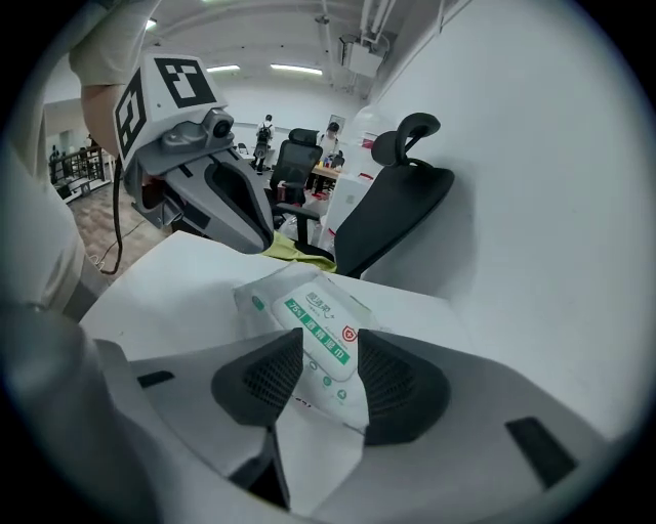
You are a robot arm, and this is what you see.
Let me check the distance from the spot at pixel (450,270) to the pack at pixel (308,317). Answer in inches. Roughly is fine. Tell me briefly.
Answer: I'd say 14 inches.
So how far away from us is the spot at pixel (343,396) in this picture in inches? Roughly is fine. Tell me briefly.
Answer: Estimated at 4 inches.
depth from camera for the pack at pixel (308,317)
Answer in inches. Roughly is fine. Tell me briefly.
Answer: Around 6 inches.
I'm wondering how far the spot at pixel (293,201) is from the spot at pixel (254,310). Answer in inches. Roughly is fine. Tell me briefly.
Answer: About 54 inches apart.
